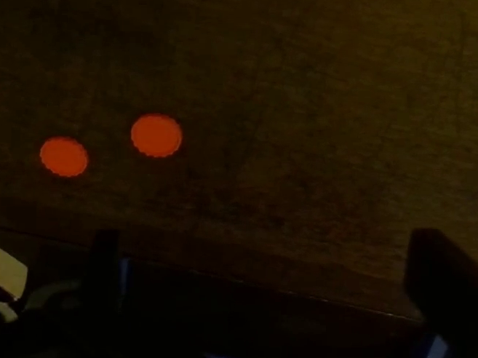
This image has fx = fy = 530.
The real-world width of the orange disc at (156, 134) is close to 3.2 centimetres.
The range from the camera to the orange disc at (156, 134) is 33.5 centimetres.
